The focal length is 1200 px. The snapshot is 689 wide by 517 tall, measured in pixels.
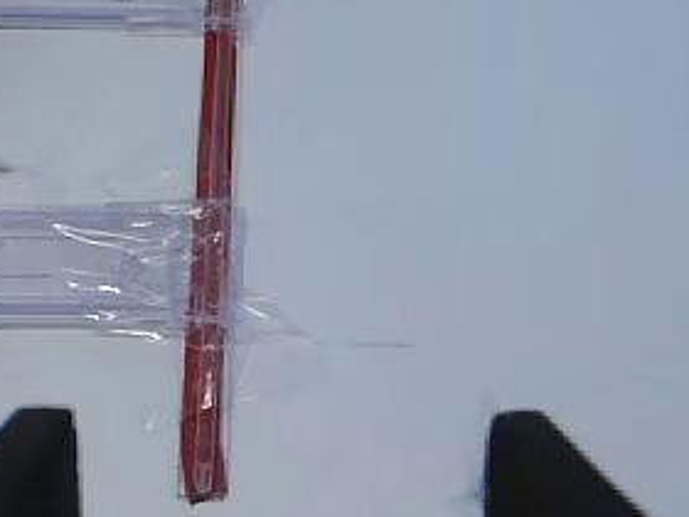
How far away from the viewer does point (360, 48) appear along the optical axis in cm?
37.9

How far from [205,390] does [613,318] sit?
0.111 metres

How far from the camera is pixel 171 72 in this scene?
0.369 metres

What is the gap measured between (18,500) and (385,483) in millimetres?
30

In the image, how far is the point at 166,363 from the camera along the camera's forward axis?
12.45 inches

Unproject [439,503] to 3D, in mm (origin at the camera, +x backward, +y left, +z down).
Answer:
(-299, -23, 59)

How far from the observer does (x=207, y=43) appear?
0.377 metres

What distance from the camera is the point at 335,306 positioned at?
328 mm

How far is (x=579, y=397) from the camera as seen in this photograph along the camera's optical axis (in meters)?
0.317

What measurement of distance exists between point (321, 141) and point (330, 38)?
0.042m

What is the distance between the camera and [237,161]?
352 mm

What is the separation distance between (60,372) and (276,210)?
0.251 feet

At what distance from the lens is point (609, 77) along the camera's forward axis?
1.236 ft

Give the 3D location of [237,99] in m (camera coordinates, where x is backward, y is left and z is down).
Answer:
(-0.364, 0.033, -0.049)

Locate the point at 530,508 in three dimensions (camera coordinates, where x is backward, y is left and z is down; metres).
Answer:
(-0.104, -0.015, 0.021)

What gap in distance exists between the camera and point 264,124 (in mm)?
360
